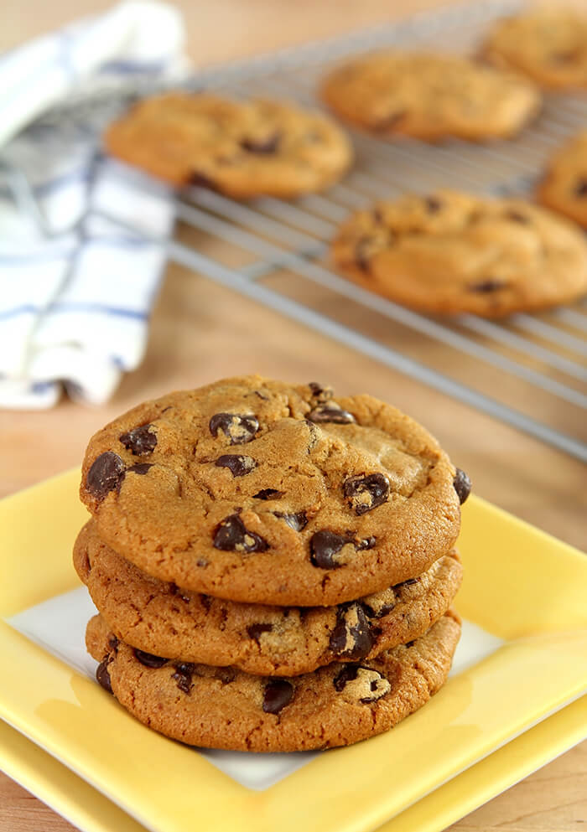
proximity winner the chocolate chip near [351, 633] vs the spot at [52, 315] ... chocolate chip near [351, 633]
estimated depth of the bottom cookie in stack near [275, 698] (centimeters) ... 35
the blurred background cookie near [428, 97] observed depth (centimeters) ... 72
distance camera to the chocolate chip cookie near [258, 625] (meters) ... 0.35
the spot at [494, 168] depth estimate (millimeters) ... 722
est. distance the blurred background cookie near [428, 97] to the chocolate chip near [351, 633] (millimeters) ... 420
